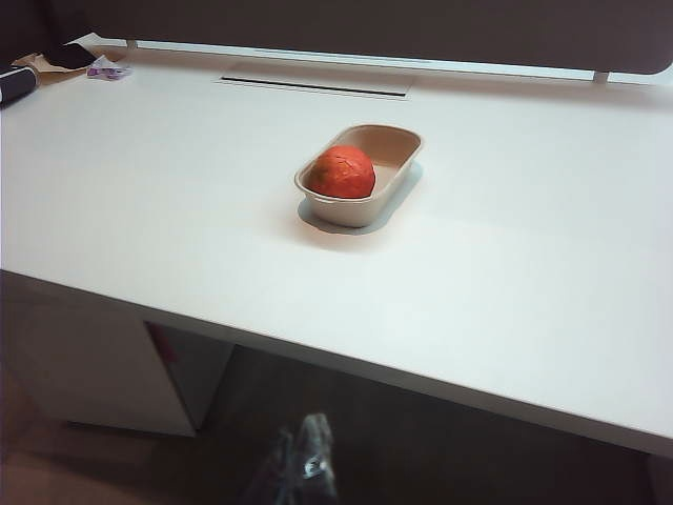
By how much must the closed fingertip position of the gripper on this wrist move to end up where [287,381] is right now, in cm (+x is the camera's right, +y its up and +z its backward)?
(-13.9, -31.3, -119.0)

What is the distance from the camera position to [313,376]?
1.298 m

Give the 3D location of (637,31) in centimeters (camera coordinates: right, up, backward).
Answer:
(47.3, 35.2, -76.6)

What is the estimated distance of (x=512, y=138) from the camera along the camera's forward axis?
0.699m

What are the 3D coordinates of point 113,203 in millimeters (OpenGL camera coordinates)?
(-292, 60, -611)

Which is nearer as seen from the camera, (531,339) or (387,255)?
(531,339)

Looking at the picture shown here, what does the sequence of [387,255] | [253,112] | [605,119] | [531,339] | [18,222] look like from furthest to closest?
1. [253,112]
2. [605,119]
3. [18,222]
4. [387,255]
5. [531,339]

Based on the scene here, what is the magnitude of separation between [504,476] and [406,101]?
0.838 metres

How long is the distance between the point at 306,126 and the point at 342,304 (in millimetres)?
396

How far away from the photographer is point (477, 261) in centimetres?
49.5

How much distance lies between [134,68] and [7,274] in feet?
2.099

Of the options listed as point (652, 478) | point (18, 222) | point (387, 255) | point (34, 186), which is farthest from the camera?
point (652, 478)

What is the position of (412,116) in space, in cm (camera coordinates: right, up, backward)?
(11.3, 21.7, -77.2)

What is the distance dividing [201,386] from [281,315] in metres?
0.814

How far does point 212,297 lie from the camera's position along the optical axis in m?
0.472

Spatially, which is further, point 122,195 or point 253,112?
point 253,112

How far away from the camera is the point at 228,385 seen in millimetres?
1286

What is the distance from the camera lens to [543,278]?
471mm

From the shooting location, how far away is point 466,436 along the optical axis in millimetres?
1148

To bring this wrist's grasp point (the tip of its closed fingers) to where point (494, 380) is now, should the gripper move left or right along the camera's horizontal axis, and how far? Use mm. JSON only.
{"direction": "right", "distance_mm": 131}

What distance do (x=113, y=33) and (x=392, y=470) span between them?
3.896ft

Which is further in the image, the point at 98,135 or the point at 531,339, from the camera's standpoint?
the point at 98,135

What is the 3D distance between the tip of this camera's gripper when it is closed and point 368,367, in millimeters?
319

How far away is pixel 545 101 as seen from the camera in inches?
31.07

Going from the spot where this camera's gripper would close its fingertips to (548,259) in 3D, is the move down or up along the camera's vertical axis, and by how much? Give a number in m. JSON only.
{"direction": "up", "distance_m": 0.028}

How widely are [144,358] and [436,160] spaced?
693 millimetres

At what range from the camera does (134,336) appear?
2.995ft
